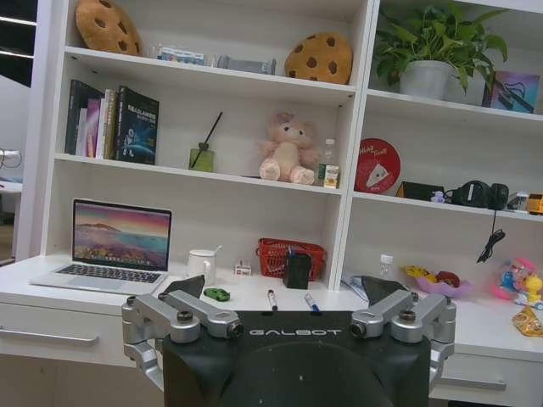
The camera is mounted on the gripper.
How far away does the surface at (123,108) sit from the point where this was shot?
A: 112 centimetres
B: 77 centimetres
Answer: A
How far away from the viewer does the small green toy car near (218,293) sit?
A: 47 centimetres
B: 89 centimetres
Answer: B
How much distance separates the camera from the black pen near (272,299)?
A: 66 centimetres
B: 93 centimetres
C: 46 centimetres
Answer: B
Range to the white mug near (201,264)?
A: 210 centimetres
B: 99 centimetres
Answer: B
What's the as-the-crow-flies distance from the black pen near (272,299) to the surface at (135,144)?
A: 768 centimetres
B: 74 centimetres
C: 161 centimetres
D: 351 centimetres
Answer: B
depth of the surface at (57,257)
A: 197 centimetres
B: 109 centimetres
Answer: B
